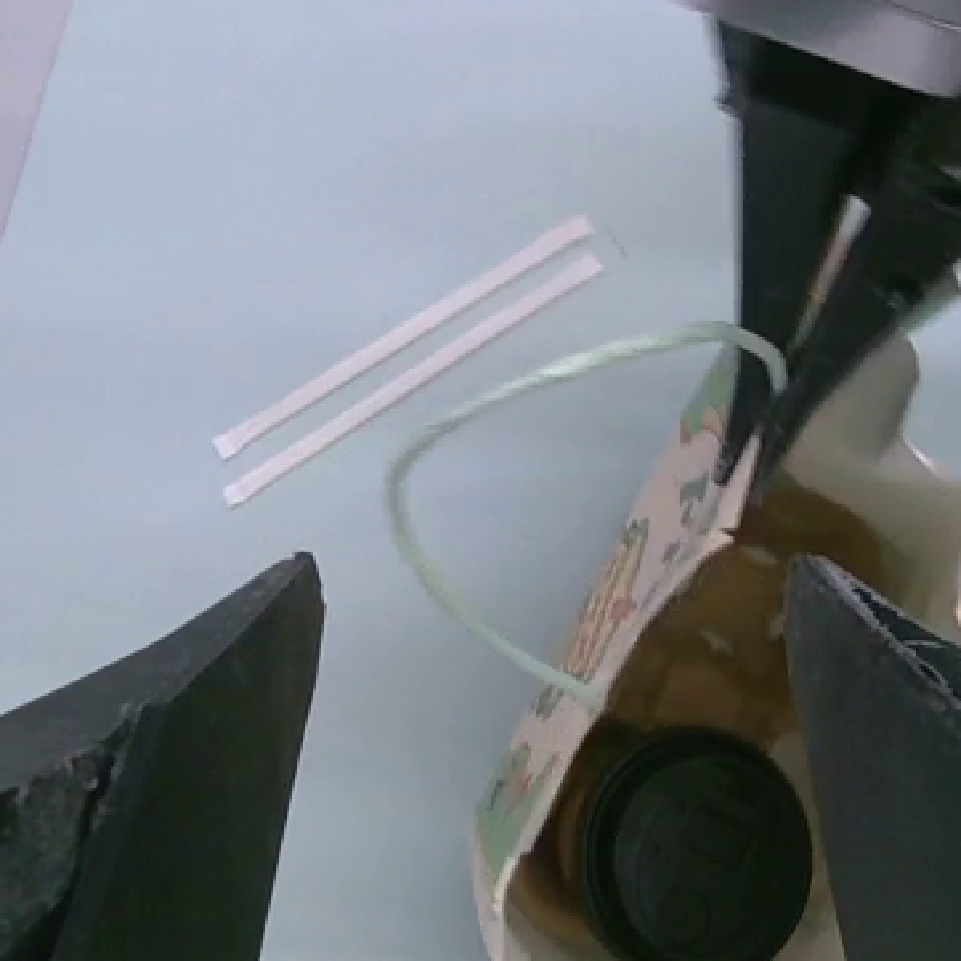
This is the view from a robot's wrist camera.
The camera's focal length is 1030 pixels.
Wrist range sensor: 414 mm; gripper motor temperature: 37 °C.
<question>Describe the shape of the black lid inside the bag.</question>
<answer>The black lid is round, with a raised rim.</answer>
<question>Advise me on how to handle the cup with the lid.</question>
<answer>Keep it upright and grip it gently around the sides so the lid stays on and nothing spills.</answer>
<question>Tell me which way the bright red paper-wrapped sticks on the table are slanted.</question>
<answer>They're pale pinkish-white, not bright red, and slant up to the right.</answer>
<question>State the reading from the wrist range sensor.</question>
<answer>The wrist range sensor reads 414 mm.</answer>
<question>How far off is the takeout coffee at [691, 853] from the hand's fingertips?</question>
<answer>Around 241 mm, I'd say.</answer>
